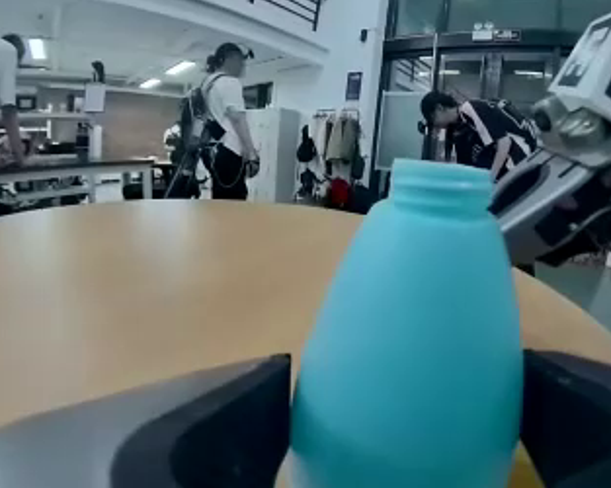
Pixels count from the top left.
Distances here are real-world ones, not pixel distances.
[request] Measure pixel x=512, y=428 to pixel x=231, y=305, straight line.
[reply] 24.7 centimeters
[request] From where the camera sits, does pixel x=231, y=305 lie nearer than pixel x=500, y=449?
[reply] No
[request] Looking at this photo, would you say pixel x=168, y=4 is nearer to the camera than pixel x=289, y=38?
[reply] Yes
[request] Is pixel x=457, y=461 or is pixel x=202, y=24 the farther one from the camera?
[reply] Pixel x=202, y=24
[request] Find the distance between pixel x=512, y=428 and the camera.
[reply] 6.9 centimeters
